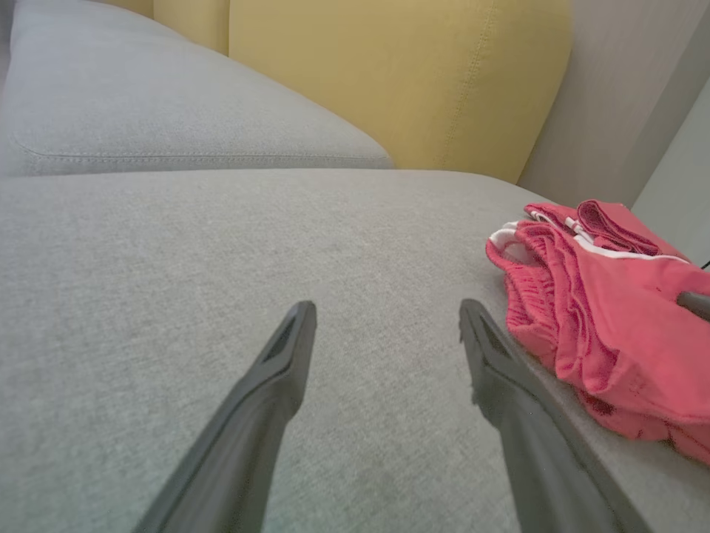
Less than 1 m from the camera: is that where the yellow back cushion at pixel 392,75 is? yes
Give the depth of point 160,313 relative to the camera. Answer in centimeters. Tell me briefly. Along the camera's viewing axis, point 160,313 is 15 cm out.
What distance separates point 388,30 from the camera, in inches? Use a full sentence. From where the picture was taken, point 388,30 is about 28 in away.
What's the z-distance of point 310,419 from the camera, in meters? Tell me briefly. Point 310,419 lies at roughly 0.13 m from the camera.
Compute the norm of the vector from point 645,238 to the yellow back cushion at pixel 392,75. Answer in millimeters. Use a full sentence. The real-world distance between point 645,238 and the yellow back cushion at pixel 392,75 is approximately 566 mm.
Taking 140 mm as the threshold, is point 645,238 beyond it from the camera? yes
